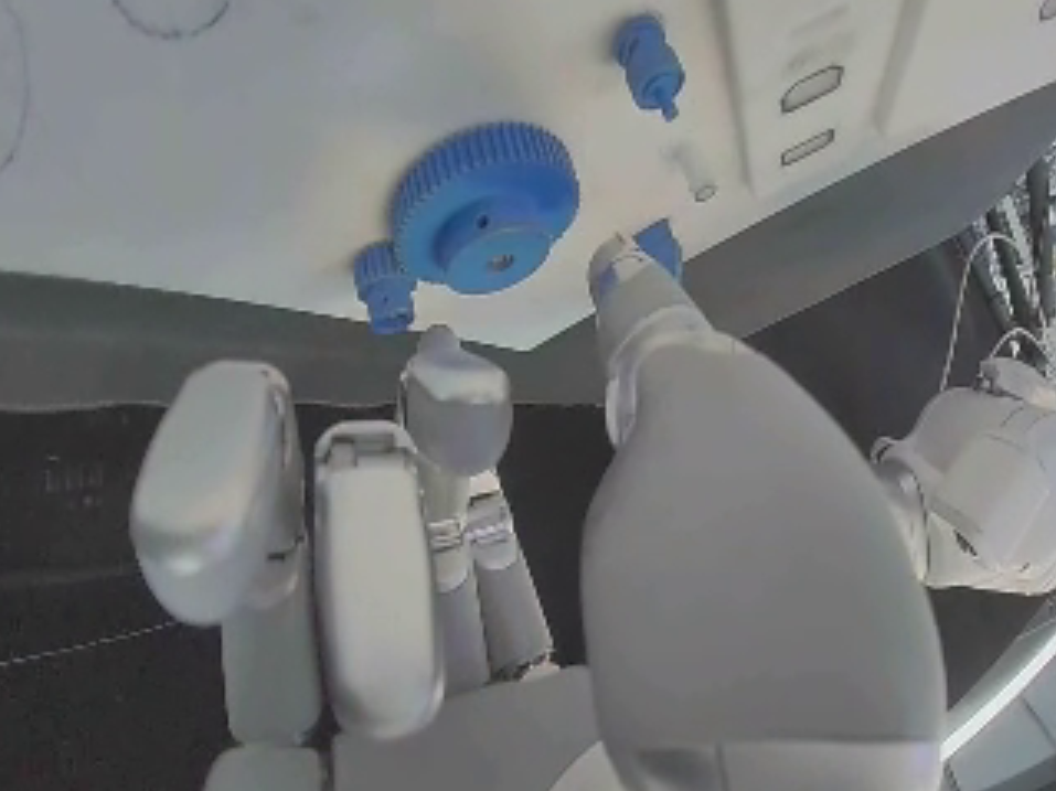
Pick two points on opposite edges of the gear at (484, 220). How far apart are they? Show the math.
Actual size ≈ 4.6 cm
Edge pixels: (484, 124), (484, 292)
Size in the image = 292 - 124 = 168 px
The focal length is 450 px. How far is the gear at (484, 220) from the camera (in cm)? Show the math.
Distance = focal length * actual size / size in the image = 450 * 4.6 / 168 = 12.3 cm
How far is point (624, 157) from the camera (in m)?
0.14
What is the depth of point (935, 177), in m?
0.24
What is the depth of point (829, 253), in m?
0.34
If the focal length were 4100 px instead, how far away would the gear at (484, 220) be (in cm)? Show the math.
Distance = focal length * actual size / size in the image = 4100 * 4.6 / 168 = 112.3 cm
